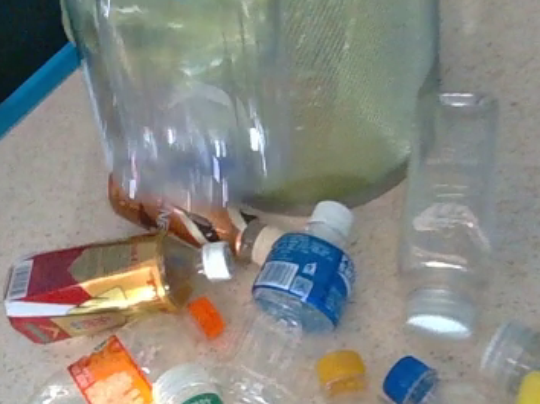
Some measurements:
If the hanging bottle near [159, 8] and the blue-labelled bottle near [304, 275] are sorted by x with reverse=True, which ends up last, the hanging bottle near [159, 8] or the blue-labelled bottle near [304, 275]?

the hanging bottle

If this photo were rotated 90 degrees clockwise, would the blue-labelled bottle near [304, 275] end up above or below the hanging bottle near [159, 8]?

below

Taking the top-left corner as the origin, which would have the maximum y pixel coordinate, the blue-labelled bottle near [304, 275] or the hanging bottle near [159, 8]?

the blue-labelled bottle

